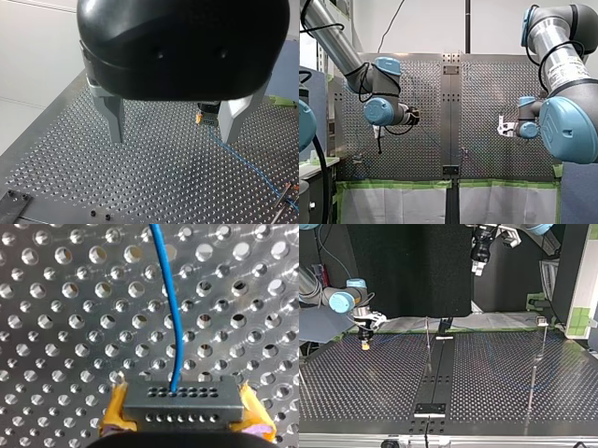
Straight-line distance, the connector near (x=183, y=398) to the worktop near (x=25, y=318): 14.0 cm.
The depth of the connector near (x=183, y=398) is 11.6 cm.
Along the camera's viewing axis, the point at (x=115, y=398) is 12.7 cm out.
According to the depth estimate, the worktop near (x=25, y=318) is 21.9 cm from the camera.
